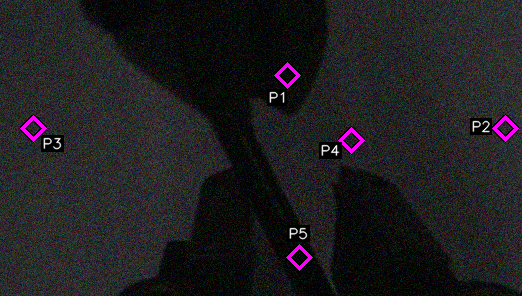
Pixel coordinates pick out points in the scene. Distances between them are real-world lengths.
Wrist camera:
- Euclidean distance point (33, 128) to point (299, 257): 7.6 cm.
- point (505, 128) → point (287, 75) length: 9.8 cm.
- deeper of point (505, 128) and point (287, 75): Point (505, 128).
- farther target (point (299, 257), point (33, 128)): Point (33, 128).
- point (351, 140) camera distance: 13.8 cm.
